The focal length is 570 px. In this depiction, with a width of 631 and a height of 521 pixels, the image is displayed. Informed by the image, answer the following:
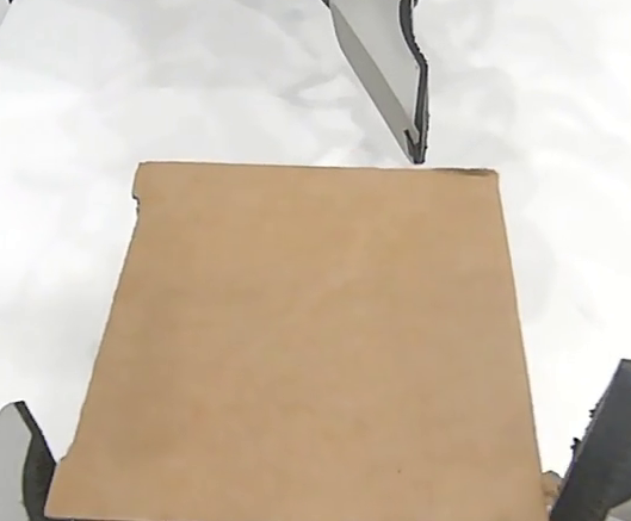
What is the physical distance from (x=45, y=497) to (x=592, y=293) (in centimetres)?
19.7

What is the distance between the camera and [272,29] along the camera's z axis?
1.018 ft

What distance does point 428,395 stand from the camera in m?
0.10

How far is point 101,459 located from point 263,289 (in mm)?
41

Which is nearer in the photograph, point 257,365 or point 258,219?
point 257,365

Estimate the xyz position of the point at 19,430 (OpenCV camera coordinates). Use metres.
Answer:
(-0.053, 0.031, 0.099)

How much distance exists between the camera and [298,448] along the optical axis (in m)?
0.09

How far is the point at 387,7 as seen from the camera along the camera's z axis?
15.5 cm

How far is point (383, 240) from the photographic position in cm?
11.8

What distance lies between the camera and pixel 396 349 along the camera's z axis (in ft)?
0.34

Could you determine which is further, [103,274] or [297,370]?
[103,274]

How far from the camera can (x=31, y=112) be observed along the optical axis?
0.906 ft

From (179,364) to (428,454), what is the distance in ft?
0.15

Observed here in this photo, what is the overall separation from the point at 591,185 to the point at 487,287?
0.550 ft

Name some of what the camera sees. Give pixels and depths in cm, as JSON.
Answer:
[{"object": "carton", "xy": [314, 360], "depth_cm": 10.2}]

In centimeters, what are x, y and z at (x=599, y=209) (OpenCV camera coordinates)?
(11.7, -2.0, 24.2)

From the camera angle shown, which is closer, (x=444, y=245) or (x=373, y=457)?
(x=373, y=457)

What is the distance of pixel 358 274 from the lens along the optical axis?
0.11m
